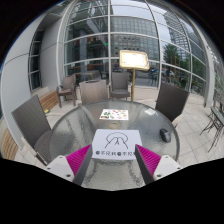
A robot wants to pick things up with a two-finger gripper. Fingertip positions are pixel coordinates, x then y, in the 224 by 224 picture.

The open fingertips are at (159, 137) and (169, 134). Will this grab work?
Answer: Yes

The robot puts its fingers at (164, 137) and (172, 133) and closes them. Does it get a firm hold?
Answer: No

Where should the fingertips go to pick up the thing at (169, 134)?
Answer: [[159, 136], [171, 138]]

